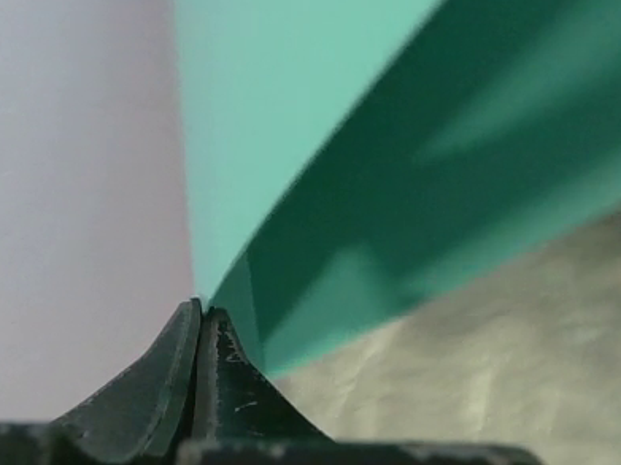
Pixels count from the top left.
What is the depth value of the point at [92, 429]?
7.2 cm.
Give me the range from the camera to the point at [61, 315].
Estimated at 30.0 cm.
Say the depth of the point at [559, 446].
Roughly 19.7 cm.
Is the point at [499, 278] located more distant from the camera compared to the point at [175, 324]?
Yes
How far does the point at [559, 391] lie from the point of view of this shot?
Approximately 19.5 cm.
